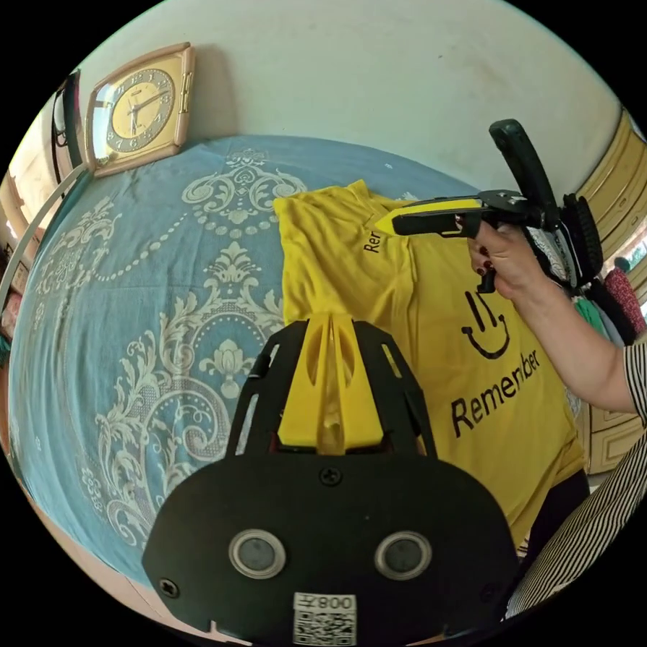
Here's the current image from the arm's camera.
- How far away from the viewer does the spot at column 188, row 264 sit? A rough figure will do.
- About 0.26 m
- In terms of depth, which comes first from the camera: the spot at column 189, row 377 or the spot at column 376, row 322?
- The spot at column 189, row 377
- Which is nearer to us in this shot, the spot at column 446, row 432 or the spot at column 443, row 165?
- The spot at column 446, row 432
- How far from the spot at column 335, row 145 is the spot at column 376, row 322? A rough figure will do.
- About 0.63 m
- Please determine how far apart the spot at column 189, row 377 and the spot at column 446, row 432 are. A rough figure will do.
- About 0.33 m
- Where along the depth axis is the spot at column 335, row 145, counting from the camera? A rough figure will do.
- About 0.51 m
